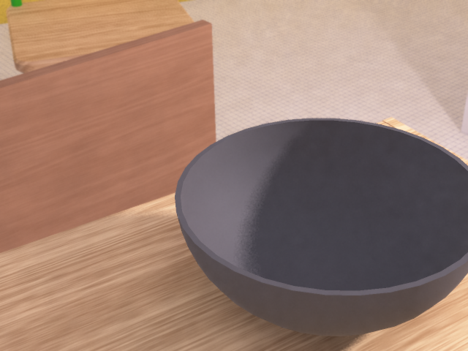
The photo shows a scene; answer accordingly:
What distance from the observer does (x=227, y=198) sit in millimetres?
425

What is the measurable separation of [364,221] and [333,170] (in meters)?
0.037

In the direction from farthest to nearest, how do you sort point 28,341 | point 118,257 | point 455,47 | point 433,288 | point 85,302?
point 455,47 → point 118,257 → point 85,302 → point 28,341 → point 433,288

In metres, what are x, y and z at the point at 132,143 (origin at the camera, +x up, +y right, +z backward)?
(0.043, -0.137, -0.983)

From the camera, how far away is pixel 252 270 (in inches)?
16.05

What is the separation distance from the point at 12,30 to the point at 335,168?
1.479 meters

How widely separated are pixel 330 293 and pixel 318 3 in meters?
3.061

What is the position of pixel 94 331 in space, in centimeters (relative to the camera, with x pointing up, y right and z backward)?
(-8.1, -7.2, -37.8)

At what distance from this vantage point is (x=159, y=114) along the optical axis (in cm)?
99.2

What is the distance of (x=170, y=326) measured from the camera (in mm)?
380

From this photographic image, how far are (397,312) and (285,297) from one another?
0.167ft

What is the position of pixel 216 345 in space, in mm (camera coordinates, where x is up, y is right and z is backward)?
(-86, -9, -368)

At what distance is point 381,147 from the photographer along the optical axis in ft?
1.429

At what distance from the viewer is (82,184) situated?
3.142 feet

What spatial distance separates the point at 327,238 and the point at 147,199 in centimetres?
63.6

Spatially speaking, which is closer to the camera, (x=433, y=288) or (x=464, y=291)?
(x=433, y=288)

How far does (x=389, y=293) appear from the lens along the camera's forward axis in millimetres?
309

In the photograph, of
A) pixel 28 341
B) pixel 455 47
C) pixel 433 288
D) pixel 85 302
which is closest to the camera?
pixel 433 288

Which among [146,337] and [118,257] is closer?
[146,337]

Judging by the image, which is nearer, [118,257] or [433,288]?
[433,288]

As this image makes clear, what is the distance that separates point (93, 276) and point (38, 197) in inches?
21.01

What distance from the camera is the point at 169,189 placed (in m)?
1.063

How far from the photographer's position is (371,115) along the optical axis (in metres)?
2.327
